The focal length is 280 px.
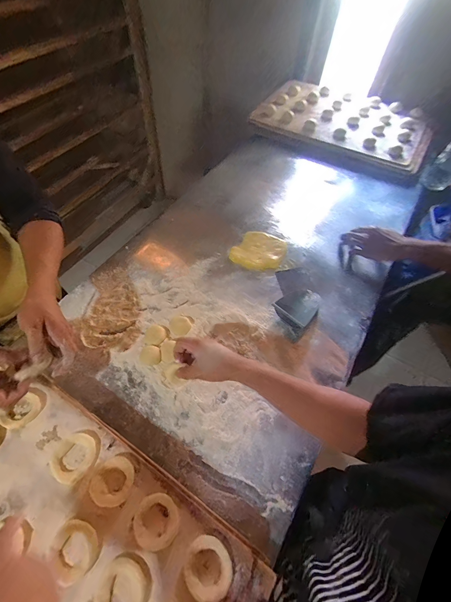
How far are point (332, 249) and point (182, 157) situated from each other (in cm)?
154.9

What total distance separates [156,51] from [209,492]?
190.5 cm

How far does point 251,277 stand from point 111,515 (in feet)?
1.822

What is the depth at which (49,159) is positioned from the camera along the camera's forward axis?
1.913 meters

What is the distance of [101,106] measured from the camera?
1749 mm

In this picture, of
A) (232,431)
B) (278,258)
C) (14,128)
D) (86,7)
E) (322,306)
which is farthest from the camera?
(14,128)

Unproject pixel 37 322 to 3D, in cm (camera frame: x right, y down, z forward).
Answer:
(-30.4, 3.5, 44.2)

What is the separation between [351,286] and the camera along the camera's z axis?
28.53 inches

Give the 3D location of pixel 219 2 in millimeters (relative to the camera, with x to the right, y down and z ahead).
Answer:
(-25, -1172, 1107)

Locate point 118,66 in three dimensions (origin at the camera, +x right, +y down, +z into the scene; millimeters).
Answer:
(-596, -1306, 1553)

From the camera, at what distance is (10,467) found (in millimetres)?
424

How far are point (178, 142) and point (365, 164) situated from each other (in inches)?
49.93

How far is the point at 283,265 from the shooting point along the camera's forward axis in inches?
29.48

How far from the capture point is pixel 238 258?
753mm

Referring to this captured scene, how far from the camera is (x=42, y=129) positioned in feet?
5.784

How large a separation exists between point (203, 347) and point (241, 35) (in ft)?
4.261

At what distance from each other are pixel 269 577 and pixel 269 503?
0.293 feet

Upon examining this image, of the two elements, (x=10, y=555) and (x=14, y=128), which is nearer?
(x=10, y=555)

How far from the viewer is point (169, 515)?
0.404m

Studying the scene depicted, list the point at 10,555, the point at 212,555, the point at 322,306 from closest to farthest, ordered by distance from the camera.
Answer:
the point at 10,555
the point at 212,555
the point at 322,306

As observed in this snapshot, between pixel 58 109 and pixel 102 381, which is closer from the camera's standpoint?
pixel 102 381

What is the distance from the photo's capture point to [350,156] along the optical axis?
41.42 inches

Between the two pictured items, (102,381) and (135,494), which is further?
(102,381)
